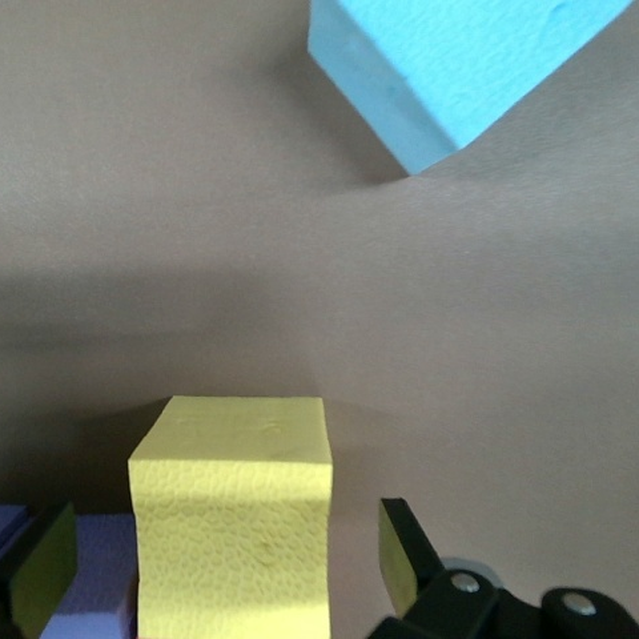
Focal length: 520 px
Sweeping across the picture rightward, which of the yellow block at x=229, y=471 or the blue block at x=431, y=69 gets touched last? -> The blue block
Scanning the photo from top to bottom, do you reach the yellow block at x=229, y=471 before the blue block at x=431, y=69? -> No
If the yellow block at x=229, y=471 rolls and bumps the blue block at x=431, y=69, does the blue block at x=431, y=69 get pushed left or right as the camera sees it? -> Right
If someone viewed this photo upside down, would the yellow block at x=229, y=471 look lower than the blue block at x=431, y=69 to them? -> No
